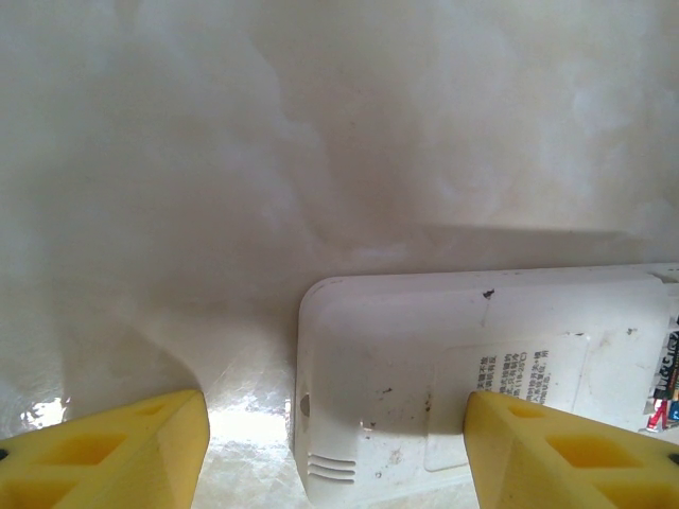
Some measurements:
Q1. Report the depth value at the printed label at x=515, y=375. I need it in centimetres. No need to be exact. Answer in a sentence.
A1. In camera coordinates, the printed label at x=515, y=375 has a depth of 9 cm.

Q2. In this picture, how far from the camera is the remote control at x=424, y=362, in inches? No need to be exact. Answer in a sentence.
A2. The distance from the camera to the remote control at x=424, y=362 is 3 in.

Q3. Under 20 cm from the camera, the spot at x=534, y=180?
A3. Yes

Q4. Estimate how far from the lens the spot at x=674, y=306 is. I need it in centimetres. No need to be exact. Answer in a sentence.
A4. From the viewpoint of this photo, the spot at x=674, y=306 is 11 cm away.

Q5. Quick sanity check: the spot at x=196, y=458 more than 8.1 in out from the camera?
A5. No

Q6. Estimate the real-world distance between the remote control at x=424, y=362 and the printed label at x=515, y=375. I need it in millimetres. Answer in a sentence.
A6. Taking depth into account, the remote control at x=424, y=362 and the printed label at x=515, y=375 are 25 mm apart.

